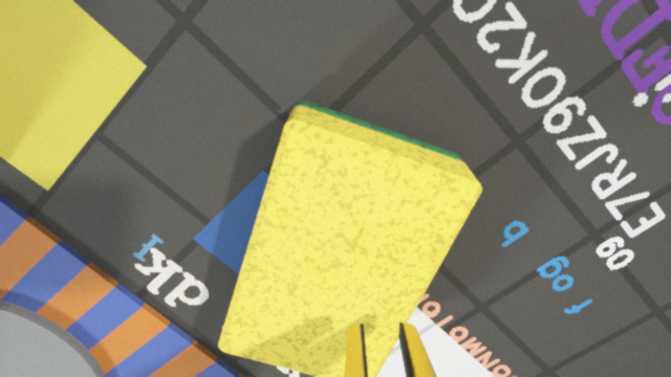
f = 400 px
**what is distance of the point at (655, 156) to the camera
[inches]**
5.1

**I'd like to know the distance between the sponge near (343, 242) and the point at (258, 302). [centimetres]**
3.5

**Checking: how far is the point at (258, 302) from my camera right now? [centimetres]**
12.5

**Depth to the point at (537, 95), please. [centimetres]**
12.1

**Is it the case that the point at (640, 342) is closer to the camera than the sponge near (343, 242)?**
nope

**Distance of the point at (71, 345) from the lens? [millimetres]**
162

